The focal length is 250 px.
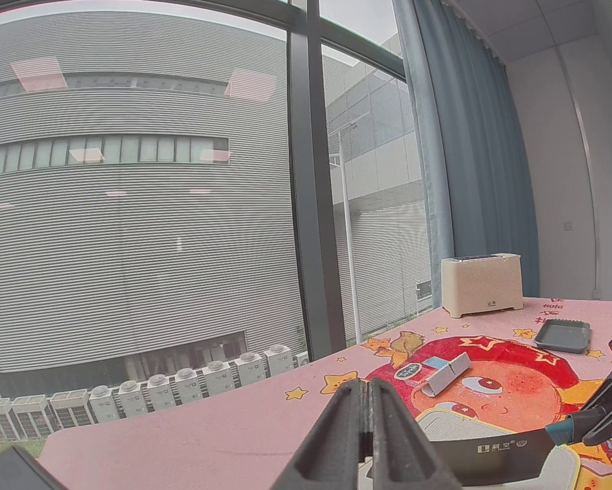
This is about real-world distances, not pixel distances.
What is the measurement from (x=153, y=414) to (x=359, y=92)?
53.99 inches

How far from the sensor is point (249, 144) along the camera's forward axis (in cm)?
89.3

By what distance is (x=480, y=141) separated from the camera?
1295mm

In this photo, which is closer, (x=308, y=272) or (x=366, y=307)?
(x=308, y=272)

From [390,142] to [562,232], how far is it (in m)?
2.15

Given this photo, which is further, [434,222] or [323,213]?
[434,222]

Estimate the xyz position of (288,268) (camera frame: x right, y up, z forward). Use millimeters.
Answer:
(-67, -85, 953)

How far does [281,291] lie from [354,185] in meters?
0.54

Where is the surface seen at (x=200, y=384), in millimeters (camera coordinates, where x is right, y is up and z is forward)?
(-361, -445, 760)

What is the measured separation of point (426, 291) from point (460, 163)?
707mm

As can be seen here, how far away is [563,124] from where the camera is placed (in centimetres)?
156.6

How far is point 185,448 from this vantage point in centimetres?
26.3

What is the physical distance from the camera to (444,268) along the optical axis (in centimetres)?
67.7

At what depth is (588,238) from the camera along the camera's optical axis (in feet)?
4.86

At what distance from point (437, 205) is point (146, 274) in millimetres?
1139

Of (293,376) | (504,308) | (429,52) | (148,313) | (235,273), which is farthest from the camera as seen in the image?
(429,52)

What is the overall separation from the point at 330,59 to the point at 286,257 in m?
0.94

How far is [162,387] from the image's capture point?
705 mm

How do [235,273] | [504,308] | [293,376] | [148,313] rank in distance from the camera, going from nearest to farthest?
[293,376] → [504,308] → [148,313] → [235,273]

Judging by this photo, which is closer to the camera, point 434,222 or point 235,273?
point 235,273

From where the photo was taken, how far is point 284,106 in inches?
37.96

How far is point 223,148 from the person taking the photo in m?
0.85

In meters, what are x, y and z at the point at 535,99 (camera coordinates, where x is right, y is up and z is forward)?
(2.303, 1.587, 1.767)
